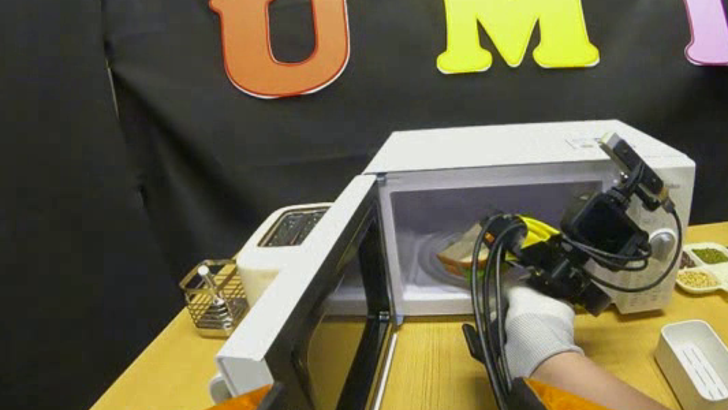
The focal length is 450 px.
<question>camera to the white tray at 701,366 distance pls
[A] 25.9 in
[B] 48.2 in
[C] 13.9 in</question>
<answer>C</answer>
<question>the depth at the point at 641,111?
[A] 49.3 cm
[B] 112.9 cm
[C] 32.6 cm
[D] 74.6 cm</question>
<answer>D</answer>
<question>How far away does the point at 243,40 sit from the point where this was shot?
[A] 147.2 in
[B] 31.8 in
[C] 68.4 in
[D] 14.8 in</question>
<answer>B</answer>
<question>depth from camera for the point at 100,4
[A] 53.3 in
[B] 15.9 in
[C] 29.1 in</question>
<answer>C</answer>
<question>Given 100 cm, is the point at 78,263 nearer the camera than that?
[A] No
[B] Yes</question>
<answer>B</answer>
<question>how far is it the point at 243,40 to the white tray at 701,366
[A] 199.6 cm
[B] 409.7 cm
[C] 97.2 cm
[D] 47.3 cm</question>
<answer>C</answer>
